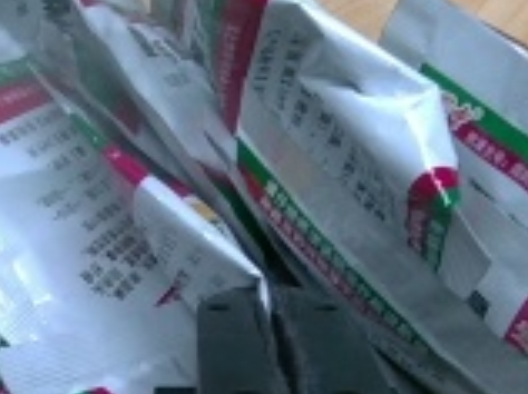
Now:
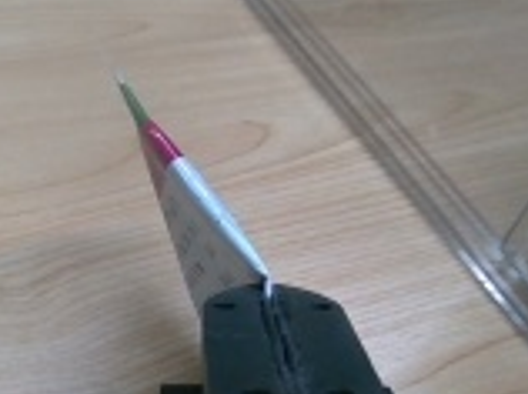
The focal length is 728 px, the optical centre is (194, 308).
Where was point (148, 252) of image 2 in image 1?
out of view
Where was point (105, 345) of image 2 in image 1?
out of view
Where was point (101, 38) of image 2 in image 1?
out of view
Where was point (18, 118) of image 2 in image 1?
out of view
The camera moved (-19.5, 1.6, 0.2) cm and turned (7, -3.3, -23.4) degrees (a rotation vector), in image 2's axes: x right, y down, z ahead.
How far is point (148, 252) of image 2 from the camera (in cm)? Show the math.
Match in image 1: out of view, so can't triangulate
Depth by eye ≈ 19.1 cm
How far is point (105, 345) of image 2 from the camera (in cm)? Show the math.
Match in image 1: out of view, so can't triangulate
Depth by eye ≈ 17.1 cm
